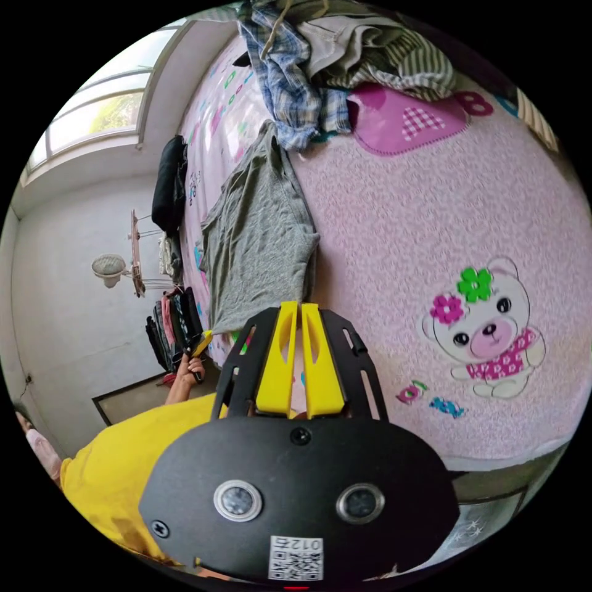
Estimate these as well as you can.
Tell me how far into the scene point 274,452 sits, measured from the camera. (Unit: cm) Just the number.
4.0

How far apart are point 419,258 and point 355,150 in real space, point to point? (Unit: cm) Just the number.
14.0

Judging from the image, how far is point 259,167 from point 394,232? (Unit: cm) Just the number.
25.6

